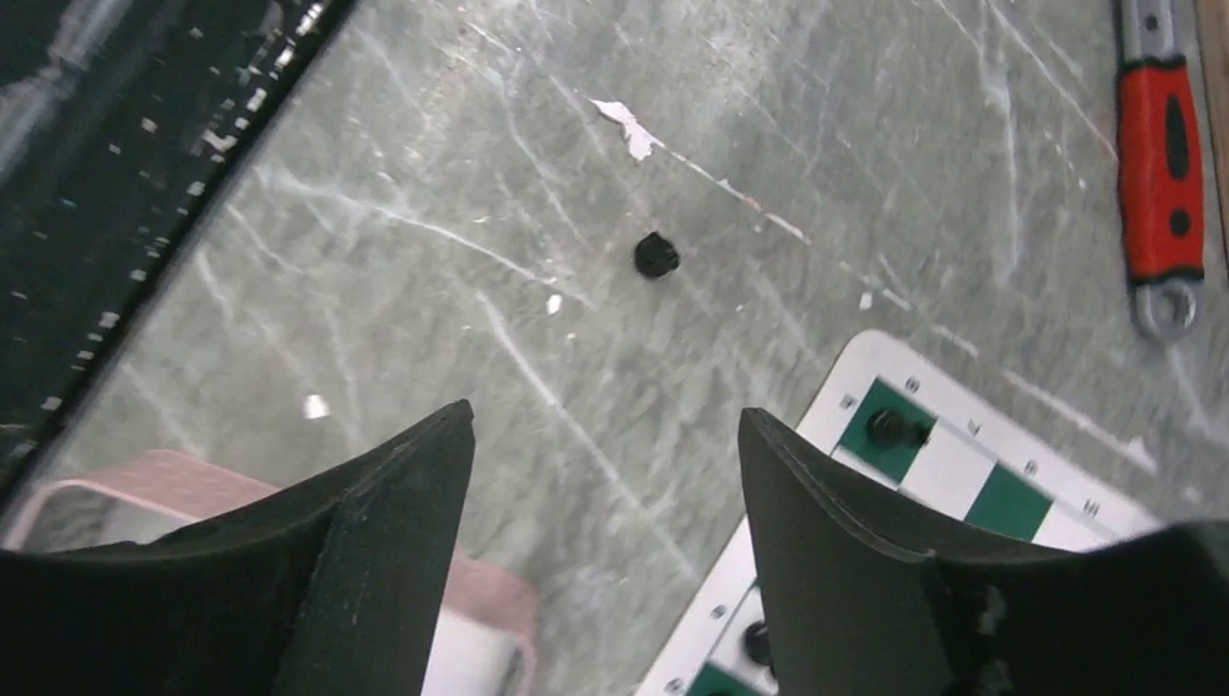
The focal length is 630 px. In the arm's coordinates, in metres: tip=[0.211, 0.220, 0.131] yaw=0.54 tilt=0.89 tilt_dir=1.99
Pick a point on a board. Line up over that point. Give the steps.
Board: pixel (978, 471)
Spot straight below the gripper: (574, 393)
Error right in the picture ≈ 0.192 m
Error up in the picture ≈ -0.040 m
Picture right, in the arm's axes = (cos(yaw), sin(yaw)) = (cos(0.54), sin(0.54)) = (0.858, 0.514)
Picture up, in the arm's axes = (-sin(yaw), cos(yaw)) = (-0.514, 0.858)
Move = error right × picture right + error up × picture up = 0.192 × (0.858, 0.514) + (-0.040) × (-0.514, 0.858) = (0.185, 0.064) m
Target = tip + move = (0.211, 0.220) + (0.185, 0.064) = (0.396, 0.284) m
Length of the move = √(0.185² + 0.064²) = 0.196 m
Lined up already (within 0.02 m)? 0.196 ≥ 0.02, so no
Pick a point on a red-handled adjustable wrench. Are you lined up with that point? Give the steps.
Red-handled adjustable wrench: pixel (1158, 126)
Spot straight below the gripper: (574, 393)
Error right in the picture ≈ 0.274 m
Error up in the picture ≈ 0.123 m
Picture right, in the arm's axes = (cos(yaw), sin(yaw)) = (cos(0.54), sin(0.54)) = (0.858, 0.514)
Picture up, in the arm's axes = (-sin(yaw), cos(yaw)) = (-0.514, 0.858)
Move = error right × picture right + error up × picture up = 0.274 × (0.858, 0.514) + 0.123 × (-0.514, 0.858) = (0.172, 0.246) m
Target = tip + move = (0.211, 0.220) + (0.172, 0.246) = (0.383, 0.466) m
Length of the move = √(0.172² + 0.246²) = 0.300 m
Lined up (within 0.02 m)? 0.300 ≥ 0.02, so no
